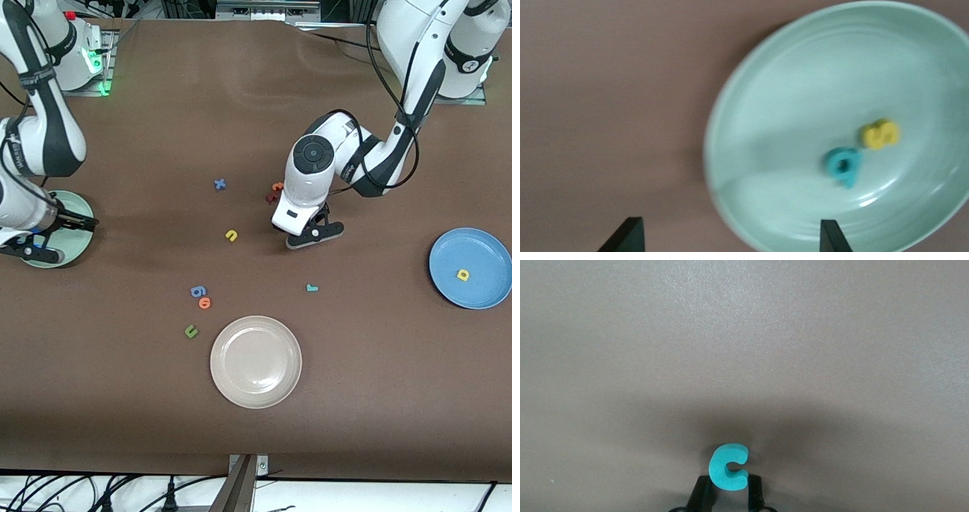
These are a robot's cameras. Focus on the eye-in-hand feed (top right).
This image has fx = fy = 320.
The lateral move that lines the hand up with the green plate at 803,78 is 1.7 in right.
Along the tool axis, the green plate at 803,78 sits beyond the tool tip by 2.3 in.
Seen from the wrist camera, the green plate at 803,78 sits off the gripper axis vertically, at 3.0 in up.
